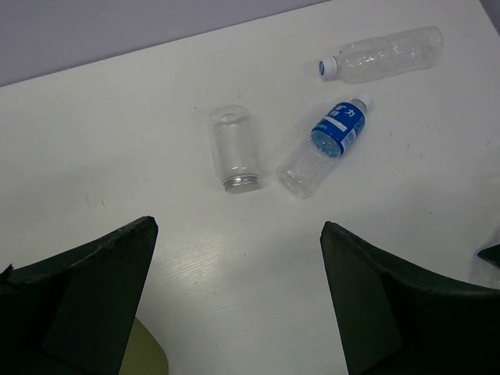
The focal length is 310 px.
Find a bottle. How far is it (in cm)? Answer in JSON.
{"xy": [372, 58], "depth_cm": 53.7}
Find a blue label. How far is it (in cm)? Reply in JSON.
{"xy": [342, 123], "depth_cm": 47.0}
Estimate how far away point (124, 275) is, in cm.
11.6
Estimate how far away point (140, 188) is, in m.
0.51
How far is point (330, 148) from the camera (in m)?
0.49
